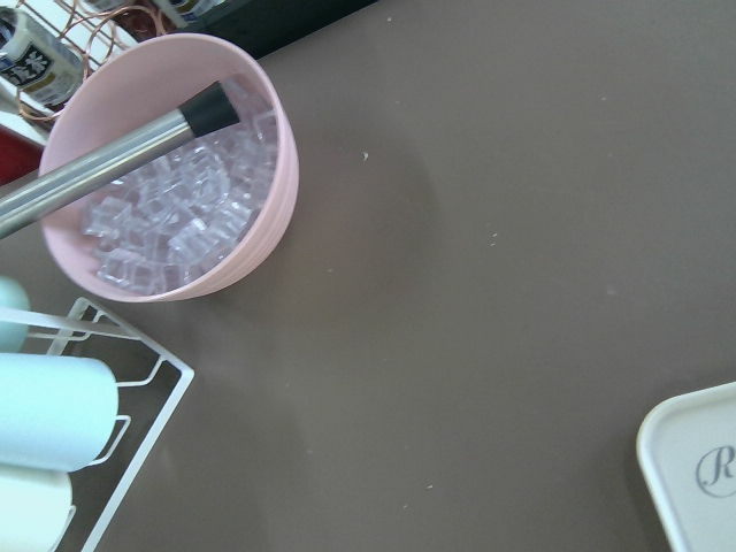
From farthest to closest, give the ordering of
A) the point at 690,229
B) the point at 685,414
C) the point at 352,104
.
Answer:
the point at 352,104 → the point at 690,229 → the point at 685,414

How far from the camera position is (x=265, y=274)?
0.430 m

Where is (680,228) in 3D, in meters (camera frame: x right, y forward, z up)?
(0.205, 0.351, 0.033)

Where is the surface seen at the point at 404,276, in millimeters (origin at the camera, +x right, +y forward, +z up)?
(26, 397, 2)

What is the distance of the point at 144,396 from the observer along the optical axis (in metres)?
0.436

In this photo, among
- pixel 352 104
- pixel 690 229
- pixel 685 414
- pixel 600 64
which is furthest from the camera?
pixel 352 104

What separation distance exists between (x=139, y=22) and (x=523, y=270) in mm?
400

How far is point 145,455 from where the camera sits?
42.5 cm

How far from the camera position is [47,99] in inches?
18.50

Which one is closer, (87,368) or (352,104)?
(87,368)

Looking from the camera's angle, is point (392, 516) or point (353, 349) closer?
point (392, 516)

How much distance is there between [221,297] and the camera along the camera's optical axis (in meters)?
0.437

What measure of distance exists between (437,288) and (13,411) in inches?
10.76

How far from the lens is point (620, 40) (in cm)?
38.7

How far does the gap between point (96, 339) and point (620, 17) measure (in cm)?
49.2

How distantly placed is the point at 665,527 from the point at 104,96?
47.4 centimetres

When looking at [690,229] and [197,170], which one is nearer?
[690,229]

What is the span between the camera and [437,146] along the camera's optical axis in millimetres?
410

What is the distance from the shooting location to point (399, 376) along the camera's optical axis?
0.383 meters

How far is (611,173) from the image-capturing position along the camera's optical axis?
37.0 cm

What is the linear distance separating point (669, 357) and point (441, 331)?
0.146m

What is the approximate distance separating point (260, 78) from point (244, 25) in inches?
5.33

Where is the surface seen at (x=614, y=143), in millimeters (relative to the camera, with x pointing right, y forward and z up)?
(172, 373, 95)
